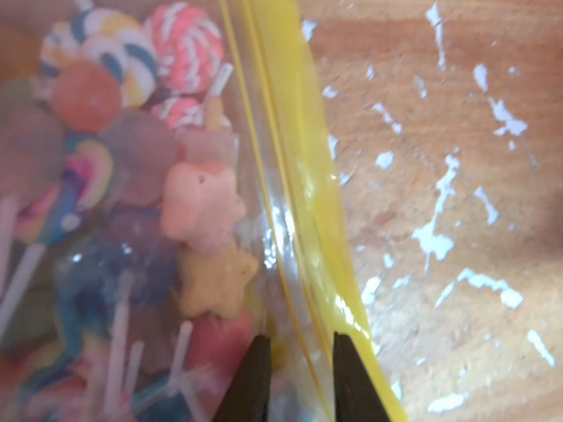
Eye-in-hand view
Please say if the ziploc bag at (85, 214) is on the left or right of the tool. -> left
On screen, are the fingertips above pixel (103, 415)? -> yes
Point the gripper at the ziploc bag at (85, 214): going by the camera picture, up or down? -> up
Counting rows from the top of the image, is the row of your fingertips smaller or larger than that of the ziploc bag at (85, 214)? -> larger
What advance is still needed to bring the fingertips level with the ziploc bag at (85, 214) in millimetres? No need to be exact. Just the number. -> 14
